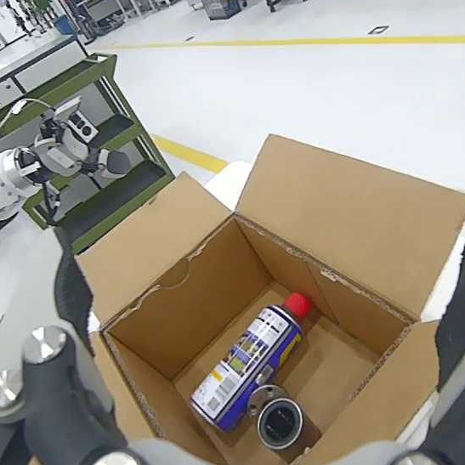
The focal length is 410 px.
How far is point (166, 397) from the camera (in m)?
0.500
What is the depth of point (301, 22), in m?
3.688
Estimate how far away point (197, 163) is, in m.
2.429
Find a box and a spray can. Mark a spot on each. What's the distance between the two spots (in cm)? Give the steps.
Box: pixel (356, 235), depth: about 41.5 cm
Spray can: pixel (266, 344), depth: about 50.7 cm
Gap across the image: about 17.1 cm
Depth gap = 50.7 - 41.5 = 9.2 cm
Total distance = sqrt(gap across the image^2 + depth gap^2) = sqrt(17.1^2 + 9.2^2) = 19.4 cm
